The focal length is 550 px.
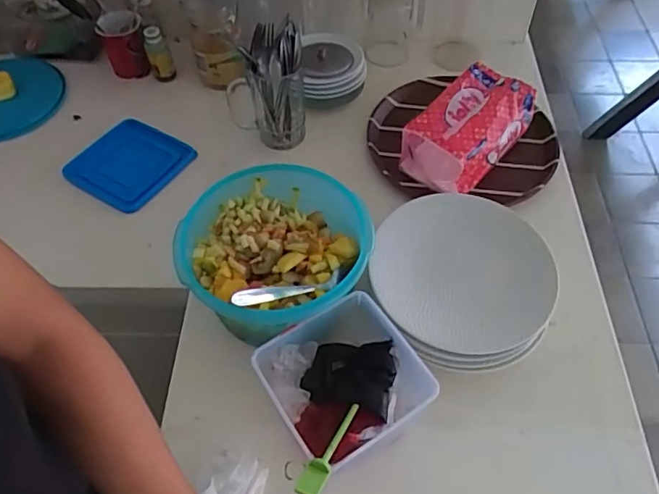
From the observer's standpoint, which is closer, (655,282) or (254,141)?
(254,141)

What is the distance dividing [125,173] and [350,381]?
1.473 ft

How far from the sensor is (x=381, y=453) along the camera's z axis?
0.564m

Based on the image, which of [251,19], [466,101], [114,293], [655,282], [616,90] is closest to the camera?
[114,293]

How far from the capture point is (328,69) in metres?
0.834

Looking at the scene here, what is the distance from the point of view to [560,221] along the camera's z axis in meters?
0.725

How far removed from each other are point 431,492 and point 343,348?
0.559 ft

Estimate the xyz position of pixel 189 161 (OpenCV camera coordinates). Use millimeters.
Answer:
(-204, -125, 812)

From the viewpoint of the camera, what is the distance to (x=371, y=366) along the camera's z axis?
565 millimetres

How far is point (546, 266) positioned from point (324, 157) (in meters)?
0.347

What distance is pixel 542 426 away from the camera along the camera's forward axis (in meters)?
0.584

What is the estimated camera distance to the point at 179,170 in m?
0.812

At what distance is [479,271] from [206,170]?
419 mm

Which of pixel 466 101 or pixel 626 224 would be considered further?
pixel 626 224

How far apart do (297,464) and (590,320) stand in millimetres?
382

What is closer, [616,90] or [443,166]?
[443,166]

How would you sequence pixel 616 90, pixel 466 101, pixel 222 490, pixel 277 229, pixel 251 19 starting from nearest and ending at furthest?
1. pixel 222 490
2. pixel 277 229
3. pixel 466 101
4. pixel 251 19
5. pixel 616 90

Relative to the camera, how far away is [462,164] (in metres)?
0.699

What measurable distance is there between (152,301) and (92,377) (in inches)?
13.22

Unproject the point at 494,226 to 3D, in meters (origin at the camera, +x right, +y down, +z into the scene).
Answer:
(0.195, -0.024, 0.642)

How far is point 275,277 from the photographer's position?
0.599 meters

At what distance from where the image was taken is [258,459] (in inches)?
21.61

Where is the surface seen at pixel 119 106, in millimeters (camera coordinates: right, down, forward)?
(-324, -217, 865)
